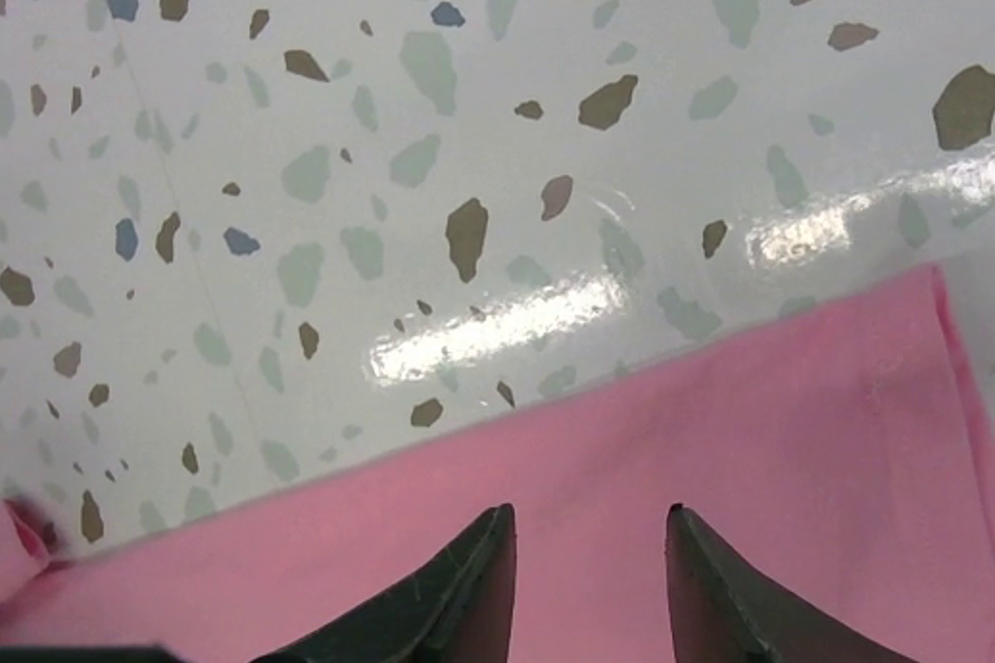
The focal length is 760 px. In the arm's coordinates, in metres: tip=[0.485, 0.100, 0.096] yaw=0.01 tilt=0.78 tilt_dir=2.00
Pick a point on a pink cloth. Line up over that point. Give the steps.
Pink cloth: at (830, 441)
Going straight down, the gripper lands at: (693, 449)
Offset right in the image ~ 0.038 m
Offset up in the image ~ 0.006 m
Image right, in the arm's axes = (cos(yaw), sin(yaw)) = (cos(0.01), sin(0.01)) = (1.000, 0.010)
Image up, in the arm's axes = (-sin(yaw), cos(yaw)) = (-0.010, 1.000)
Move = offset right * image right + offset up * image up = 0.038 * (1.000, 0.010) + 0.006 * (-0.010, 1.000) = (0.038, 0.006) m
New position = tip + move = (0.485, 0.100) + (0.038, 0.006) = (0.523, 0.106) m
Length of the move = sqrt(0.038**2 + 0.006**2) = 0.038 m
Already lined up (within 0.02 m)? 0.038 >= 0.02, so no
